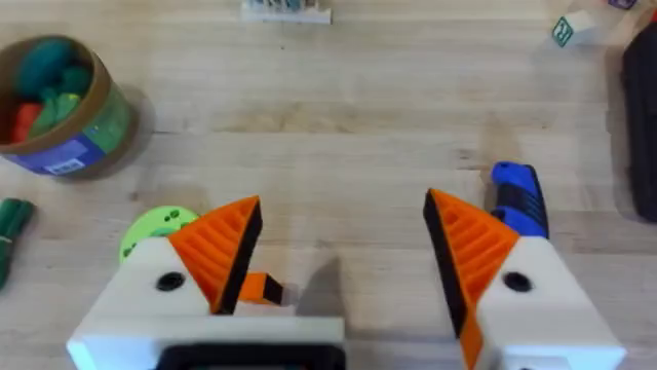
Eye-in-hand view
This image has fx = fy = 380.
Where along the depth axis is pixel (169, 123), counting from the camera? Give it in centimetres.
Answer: 46.1 centimetres
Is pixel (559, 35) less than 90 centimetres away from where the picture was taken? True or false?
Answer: true
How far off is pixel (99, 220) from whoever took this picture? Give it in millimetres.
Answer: 414 millimetres
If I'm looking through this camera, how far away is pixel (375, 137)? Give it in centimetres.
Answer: 44.1 centimetres
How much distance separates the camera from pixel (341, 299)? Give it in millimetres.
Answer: 371 millimetres
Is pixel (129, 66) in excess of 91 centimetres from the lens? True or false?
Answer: false
